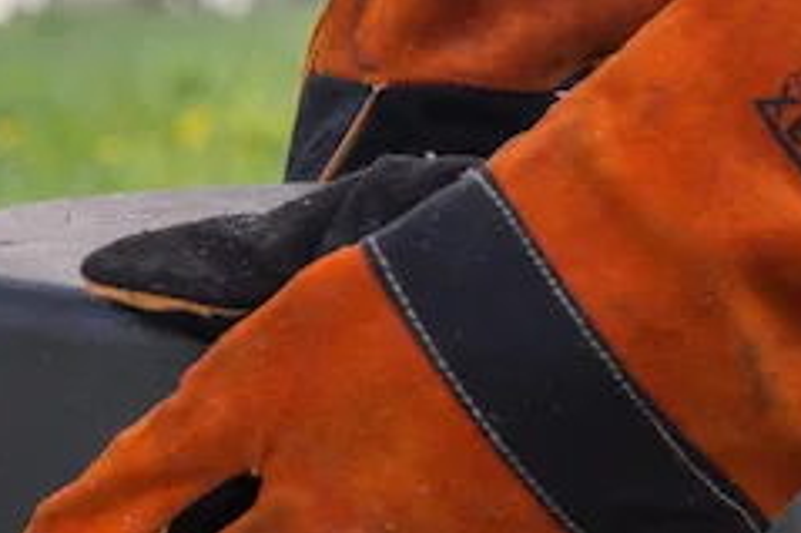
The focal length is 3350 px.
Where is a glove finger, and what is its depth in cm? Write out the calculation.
Pixel: (259, 243)
Opposite edges: (95, 293), (470, 165)
Span in pixels = √((470 − 95)² + (293 − 165)²) = 396 px
Physical span ≈ 11.2 cm
Distance = focal length × physical span ÷ span in pixels = 3350 × 11.2 ÷ 396 = 94.7 cm
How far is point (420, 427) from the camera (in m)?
0.88
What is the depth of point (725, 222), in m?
0.88
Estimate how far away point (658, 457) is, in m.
0.89
